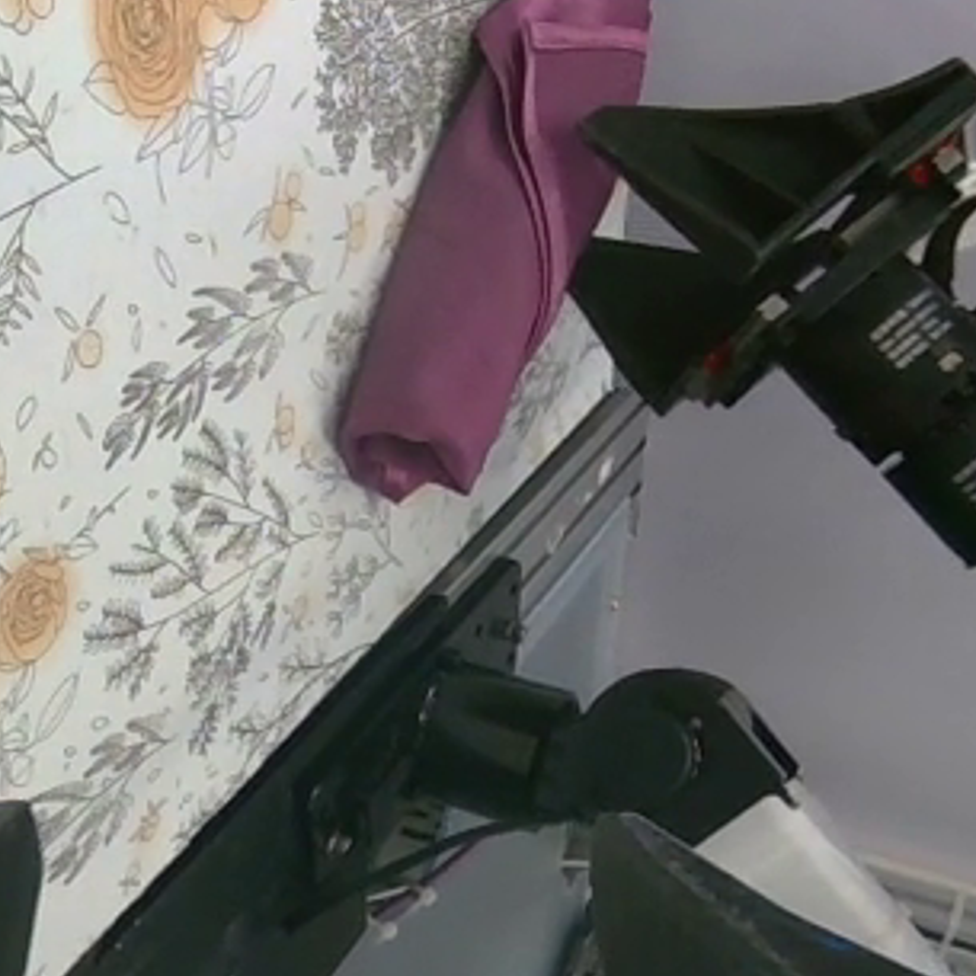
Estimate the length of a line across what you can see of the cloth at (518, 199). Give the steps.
Physical span ≈ 6.2 cm
Edges: (430, 167), (593, 226)
Apparent span = √((593 − 430)² + (226 − 167)²) = 173 px
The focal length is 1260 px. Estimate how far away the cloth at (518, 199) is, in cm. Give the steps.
Depth = focal length × physical span ÷ apparent span = 1260 × 6.2 ÷ 173 = 45.2 cm
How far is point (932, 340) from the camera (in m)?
0.425
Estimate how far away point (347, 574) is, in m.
0.455
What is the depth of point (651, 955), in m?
0.121
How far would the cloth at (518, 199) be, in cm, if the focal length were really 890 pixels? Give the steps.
Depth = focal length × physical span ÷ apparent span = 890 × 6.2 ÷ 173 = 31.9 cm
